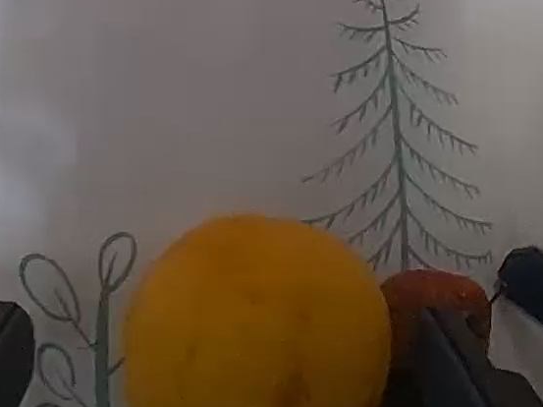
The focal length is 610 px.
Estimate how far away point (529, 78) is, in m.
0.18
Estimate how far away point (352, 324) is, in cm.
9.5
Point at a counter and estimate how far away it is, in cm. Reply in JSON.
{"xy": [119, 1], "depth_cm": 14.3}
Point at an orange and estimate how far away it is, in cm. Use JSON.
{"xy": [254, 350], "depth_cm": 9.0}
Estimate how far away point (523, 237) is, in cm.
16.9
